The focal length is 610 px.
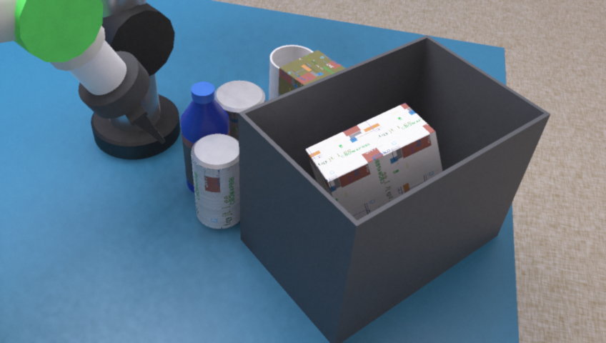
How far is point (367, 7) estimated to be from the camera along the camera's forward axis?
2788 millimetres

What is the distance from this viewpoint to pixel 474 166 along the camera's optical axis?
66.4 centimetres

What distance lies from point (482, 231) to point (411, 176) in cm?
18.2

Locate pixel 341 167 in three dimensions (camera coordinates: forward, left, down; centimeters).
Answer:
(66.3, -4.2, -0.4)

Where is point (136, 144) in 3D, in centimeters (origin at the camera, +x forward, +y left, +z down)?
(90.8, 24.7, -4.0)

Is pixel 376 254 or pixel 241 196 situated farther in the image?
pixel 241 196

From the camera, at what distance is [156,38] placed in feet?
2.71

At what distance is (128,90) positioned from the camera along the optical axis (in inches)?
28.23

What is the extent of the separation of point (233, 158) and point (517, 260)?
1273 millimetres

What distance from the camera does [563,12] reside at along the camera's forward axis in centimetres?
286.3

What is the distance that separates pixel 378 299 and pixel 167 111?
17.98 inches

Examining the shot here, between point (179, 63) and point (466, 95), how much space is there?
55.1 centimetres

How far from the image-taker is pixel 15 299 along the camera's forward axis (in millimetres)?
745

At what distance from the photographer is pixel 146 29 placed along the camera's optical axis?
80.7 centimetres

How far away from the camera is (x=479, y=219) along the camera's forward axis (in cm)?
77.7

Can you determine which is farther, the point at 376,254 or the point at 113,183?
the point at 113,183

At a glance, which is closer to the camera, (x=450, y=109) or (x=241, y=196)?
(x=241, y=196)
